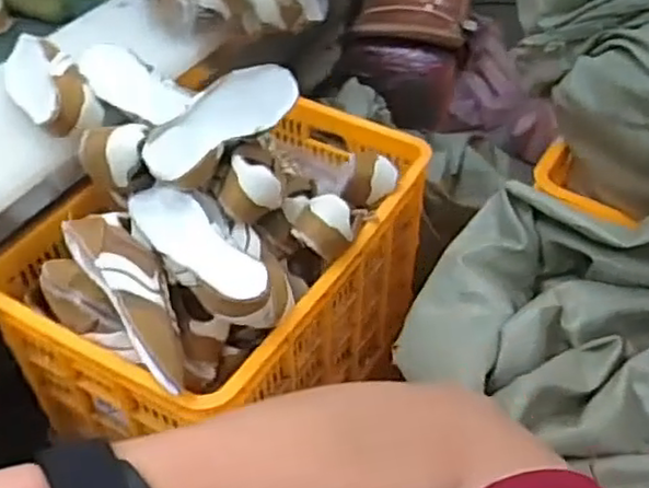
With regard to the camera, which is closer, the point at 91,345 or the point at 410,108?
the point at 91,345

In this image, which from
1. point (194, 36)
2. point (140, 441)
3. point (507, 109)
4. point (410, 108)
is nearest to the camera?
point (140, 441)

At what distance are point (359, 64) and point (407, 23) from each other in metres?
0.14

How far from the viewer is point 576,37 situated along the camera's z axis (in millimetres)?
962

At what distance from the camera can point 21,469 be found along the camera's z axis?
0.829 feet

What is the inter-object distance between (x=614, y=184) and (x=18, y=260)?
0.83 m

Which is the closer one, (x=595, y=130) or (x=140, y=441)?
(x=140, y=441)

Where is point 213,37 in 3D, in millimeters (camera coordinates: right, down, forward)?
(-180, -338, 1216)

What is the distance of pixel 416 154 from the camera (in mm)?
1184

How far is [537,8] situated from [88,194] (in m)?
0.70

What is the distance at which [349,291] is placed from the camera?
1.09 meters

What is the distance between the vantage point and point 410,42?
61.52 inches

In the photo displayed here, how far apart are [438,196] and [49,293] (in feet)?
2.38

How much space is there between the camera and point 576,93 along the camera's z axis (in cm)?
94.4

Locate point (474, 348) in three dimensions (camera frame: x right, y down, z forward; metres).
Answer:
(0.146, 0.102, 0.704)

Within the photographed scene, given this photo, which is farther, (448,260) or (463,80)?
(463,80)

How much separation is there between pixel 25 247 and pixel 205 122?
0.34 m

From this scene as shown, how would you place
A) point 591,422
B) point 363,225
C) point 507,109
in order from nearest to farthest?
point 591,422, point 363,225, point 507,109

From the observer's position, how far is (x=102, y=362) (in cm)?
92.1

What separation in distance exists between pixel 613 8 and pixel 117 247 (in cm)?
67.6

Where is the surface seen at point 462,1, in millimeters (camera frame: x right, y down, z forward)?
(323, -567, 1703)

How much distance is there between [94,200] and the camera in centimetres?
110.9

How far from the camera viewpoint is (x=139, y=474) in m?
0.26
